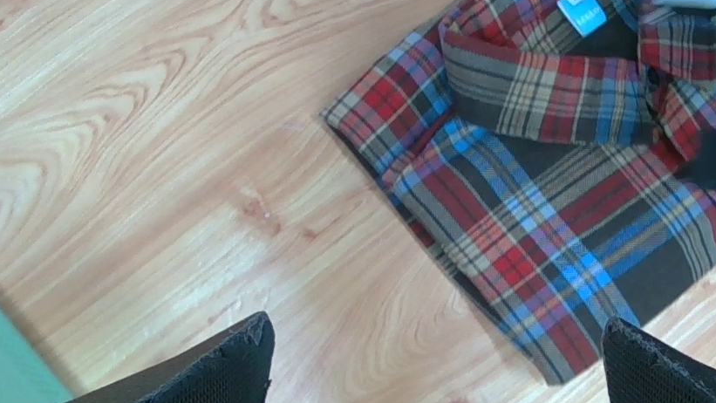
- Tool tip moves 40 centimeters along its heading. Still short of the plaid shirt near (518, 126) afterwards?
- no
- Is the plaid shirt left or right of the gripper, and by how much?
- 4.3 centimeters right
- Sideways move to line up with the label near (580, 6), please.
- 7.9 centimeters right
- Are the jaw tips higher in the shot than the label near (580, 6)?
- no
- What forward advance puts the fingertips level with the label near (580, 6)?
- approximately 23.5 centimeters
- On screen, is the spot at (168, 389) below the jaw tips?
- yes
